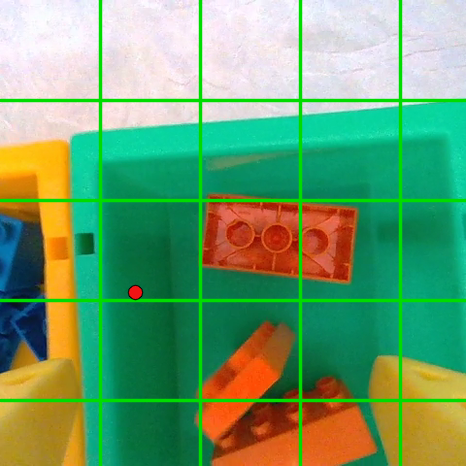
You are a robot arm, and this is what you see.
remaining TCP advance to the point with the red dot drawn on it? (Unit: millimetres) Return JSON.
{"estimate_mm": 47}

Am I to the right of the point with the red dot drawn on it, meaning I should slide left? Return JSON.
{"estimate": true}

